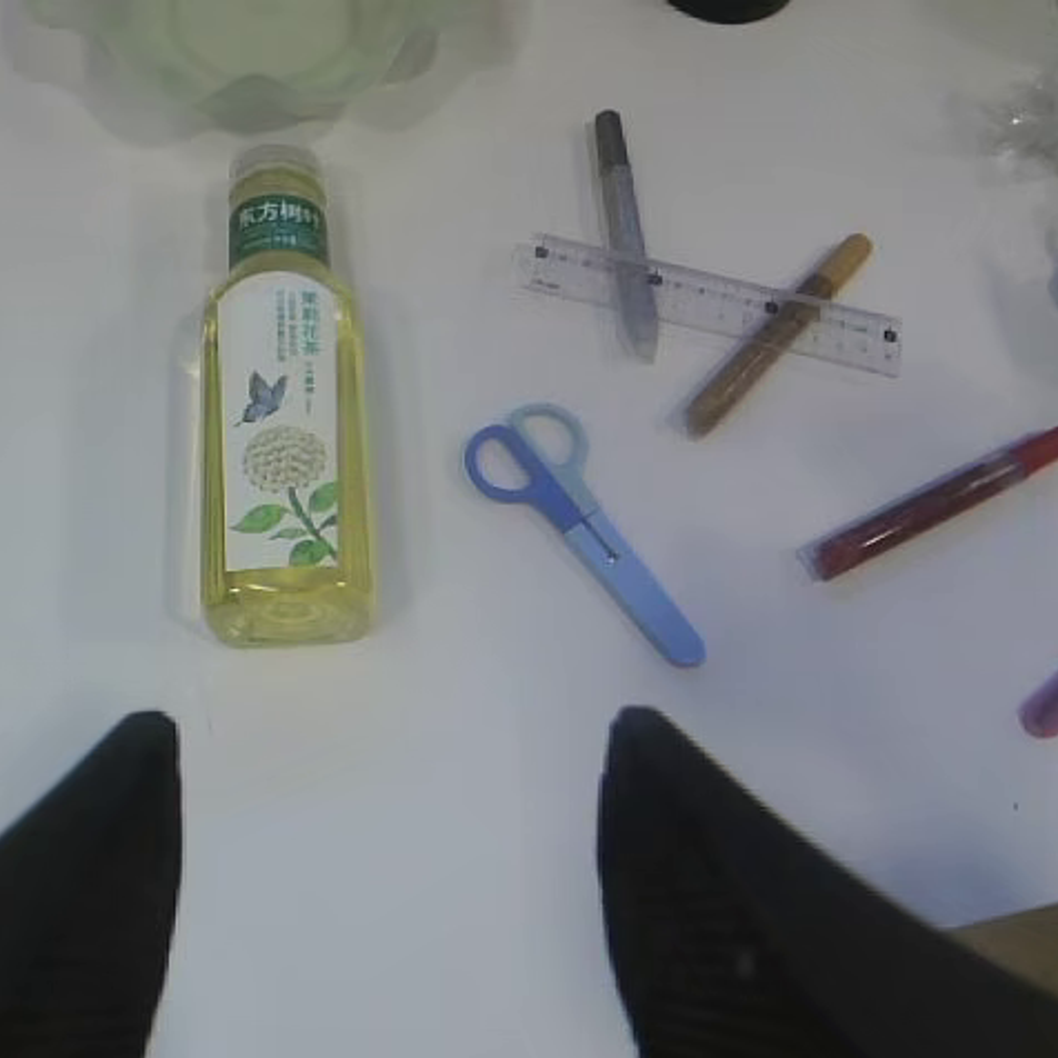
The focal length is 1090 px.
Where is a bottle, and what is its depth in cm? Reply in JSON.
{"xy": [290, 423], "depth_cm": 38.2}
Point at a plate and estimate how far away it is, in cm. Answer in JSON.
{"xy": [256, 45], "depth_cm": 53.4}
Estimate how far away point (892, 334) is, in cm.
46.8
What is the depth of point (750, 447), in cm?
45.4
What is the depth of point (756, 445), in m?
0.455
